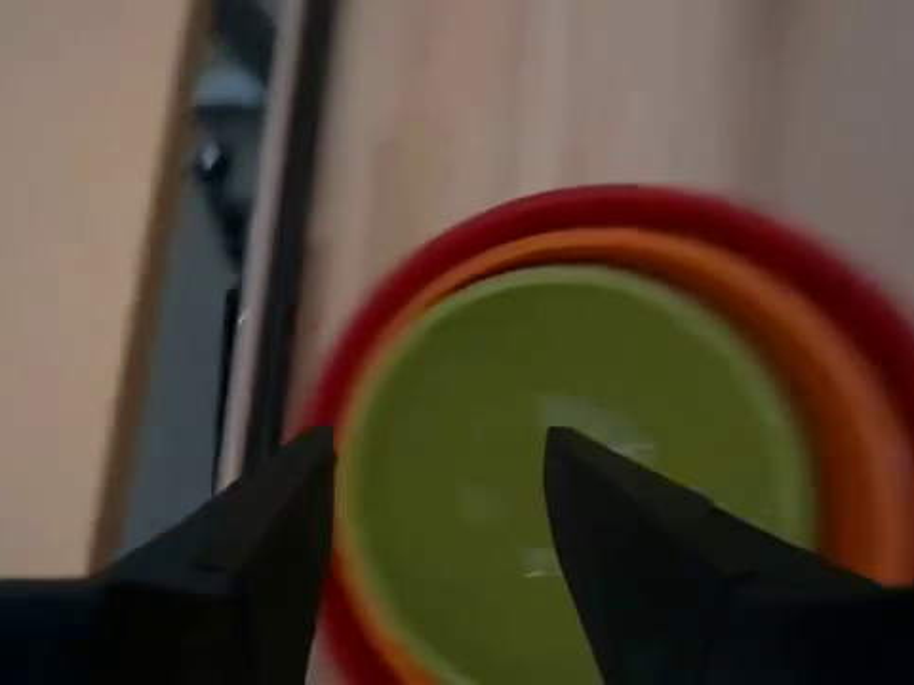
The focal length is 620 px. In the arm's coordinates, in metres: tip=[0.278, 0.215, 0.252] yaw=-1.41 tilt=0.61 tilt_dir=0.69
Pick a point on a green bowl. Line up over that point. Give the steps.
Green bowl: at (566, 345)
Where the gripper would land: (566, 455)
Offset right in the picture ≈ 0.006 m
Offset up in the picture ≈ 0.050 m
Picture right, in the arm's axes = (cos(yaw), sin(yaw)) = (cos(-1.41), sin(-1.41)) = (0.160, -0.987)
Picture up, in the arm's axes = (-sin(yaw), cos(yaw)) = (0.987, 0.160)
Move = offset right × picture right + offset up × picture up = 0.006 × (0.160, -0.987) + 0.050 × (0.987, 0.160) = (0.050, 0.002) m
New position = tip + move = (0.278, 0.215) + (0.050, 0.002) = (0.328, 0.217) m
Length of the move = √(0.050² + 0.002²) = 0.050 m
Lined up before moving (within 0.02 m)? 0.050 ≥ 0.02, so no
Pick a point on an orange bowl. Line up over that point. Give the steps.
Orange bowl: at (871, 495)
Where the gripper would land: (566, 455)
Offset right in the picture ≈ 0.113 m
Offset up in the picture ≈ -0.015 m
Picture right, in the arm's axes = (cos(yaw), sin(yaw)) = (cos(-1.41), sin(-1.41)) = (0.160, -0.987)
Picture up, in the arm's axes = (-sin(yaw), cos(yaw)) = (0.987, 0.160)
Move = offset right × picture right + offset up × picture up = 0.113 × (0.160, -0.987) + (-0.015) × (0.987, 0.160) = (0.003, -0.114) m
New position = tip + move = (0.278, 0.215) + (0.003, -0.114) = (0.281, 0.101) m
Length of the move = √(0.003² + (-0.114)²) = 0.114 m
Lined up before moving (within 0.02 m)? 0.114 ≥ 0.02, so no
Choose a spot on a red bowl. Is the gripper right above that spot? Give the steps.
Red bowl: at (705, 217)
Where the gripper would land: (566, 455)
Offset right in the picture ≈ 0.065 m
Offset up in the picture ≈ 0.092 m
Picture right, in the arm's axes = (cos(yaw), sin(yaw)) = (cos(-1.41), sin(-1.41)) = (0.160, -0.987)
Picture up, in the arm's axes = (-sin(yaw), cos(yaw)) = (0.987, 0.160)
Move = offset right × picture right + offset up × picture up = 0.065 × (0.160, -0.987) + 0.092 × (0.987, 0.160) = (0.101, -0.049) m
New position = tip + move = (0.278, 0.215) + (0.101, -0.049) = (0.379, 0.166) m
Length of the move = √(0.101² + (-0.049)²) = 0.112 m
Lined up (within 0.02 m)? 0.112 ≥ 0.02, so no
